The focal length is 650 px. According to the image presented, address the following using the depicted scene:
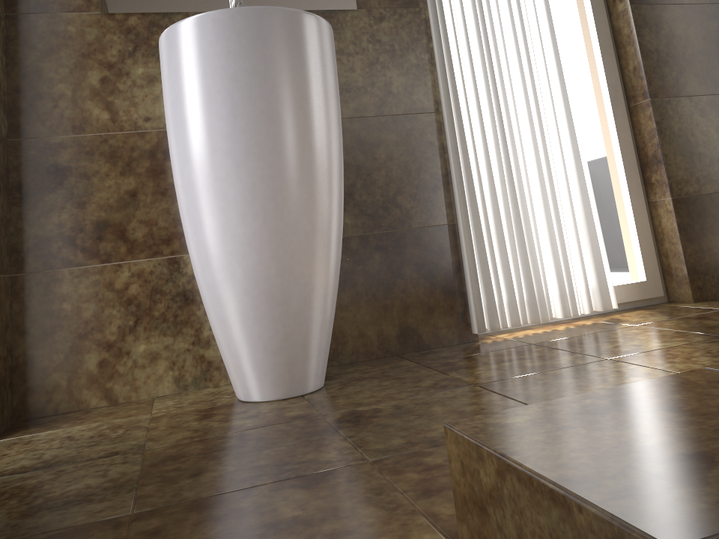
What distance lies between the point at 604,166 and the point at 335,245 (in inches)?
146

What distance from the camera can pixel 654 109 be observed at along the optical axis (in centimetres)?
224

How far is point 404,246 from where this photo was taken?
1987 millimetres

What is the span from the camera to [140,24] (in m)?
1.78

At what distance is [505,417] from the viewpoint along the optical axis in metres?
0.71

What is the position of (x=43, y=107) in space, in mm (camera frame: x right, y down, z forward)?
(-866, -436, 1717)

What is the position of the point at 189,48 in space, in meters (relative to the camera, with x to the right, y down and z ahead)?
(-0.40, -0.51, 1.45)

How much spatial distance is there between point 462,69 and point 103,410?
1419 mm

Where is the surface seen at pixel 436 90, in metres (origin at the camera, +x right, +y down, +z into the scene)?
(0.25, -0.57, 2.02)

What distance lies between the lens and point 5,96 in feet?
5.51

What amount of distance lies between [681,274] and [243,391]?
1560 mm

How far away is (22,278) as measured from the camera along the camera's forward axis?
1.71 metres

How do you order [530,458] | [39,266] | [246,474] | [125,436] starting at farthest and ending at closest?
[39,266]
[125,436]
[246,474]
[530,458]

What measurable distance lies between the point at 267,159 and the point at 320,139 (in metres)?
0.15

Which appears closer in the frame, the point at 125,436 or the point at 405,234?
the point at 125,436

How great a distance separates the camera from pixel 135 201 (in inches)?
70.2

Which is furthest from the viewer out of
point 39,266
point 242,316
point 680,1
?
point 680,1

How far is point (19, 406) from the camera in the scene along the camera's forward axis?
1.72 m

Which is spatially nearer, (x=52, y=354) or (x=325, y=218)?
(x=325, y=218)

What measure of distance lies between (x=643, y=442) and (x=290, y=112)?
1.08 metres

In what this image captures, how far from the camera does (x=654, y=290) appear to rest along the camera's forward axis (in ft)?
7.67

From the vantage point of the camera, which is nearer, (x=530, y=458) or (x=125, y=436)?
(x=530, y=458)

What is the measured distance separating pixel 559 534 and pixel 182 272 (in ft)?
4.76
